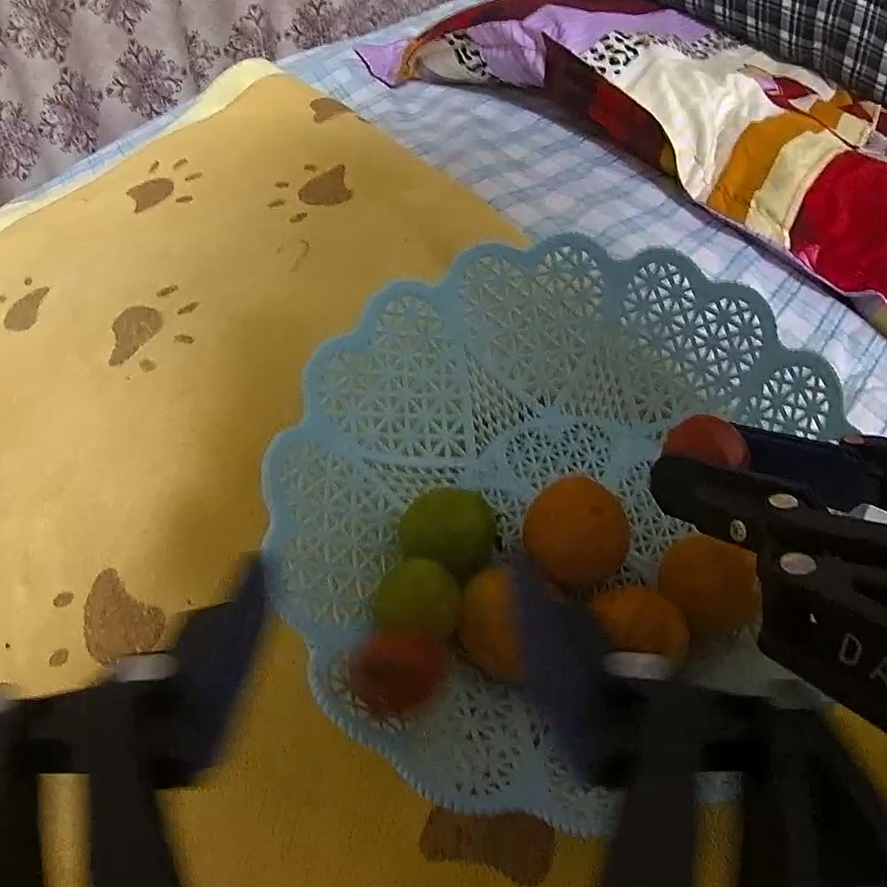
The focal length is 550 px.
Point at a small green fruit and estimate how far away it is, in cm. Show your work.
Location: (418, 598)
Opposite edges: (376, 590), (459, 603)
Span in the image = sqrt((459 - 376)^2 + (603 - 590)^2) = 84 px
Real span: about 2.6 cm
Distance from the camera = focal length * real span / span in the image = 550 * 2.6 / 84 = 17.0 cm
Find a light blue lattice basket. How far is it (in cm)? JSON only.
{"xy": [555, 359], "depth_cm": 23.3}
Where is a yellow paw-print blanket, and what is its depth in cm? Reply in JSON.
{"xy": [10, 470], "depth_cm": 23.8}
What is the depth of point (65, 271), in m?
0.329
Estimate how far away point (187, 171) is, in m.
0.378
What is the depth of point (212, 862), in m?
0.135
